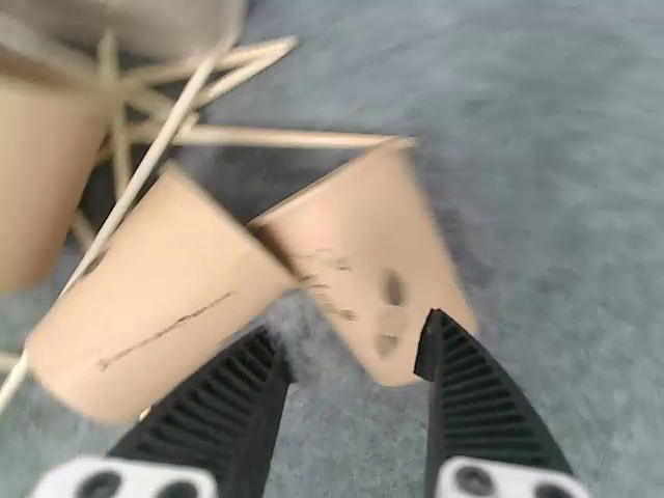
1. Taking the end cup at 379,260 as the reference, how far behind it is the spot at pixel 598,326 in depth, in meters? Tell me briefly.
Estimated 0.072 m.
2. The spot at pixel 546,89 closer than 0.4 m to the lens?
yes
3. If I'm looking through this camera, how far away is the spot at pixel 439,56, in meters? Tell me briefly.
The spot at pixel 439,56 sits about 0.239 m away.
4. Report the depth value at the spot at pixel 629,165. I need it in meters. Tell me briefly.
It's roughly 0.244 m from the lens.
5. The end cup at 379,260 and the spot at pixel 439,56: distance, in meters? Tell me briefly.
About 0.128 m.
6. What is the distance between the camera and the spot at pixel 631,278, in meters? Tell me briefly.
Depth: 0.244 m.
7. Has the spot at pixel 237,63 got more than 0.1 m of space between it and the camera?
yes
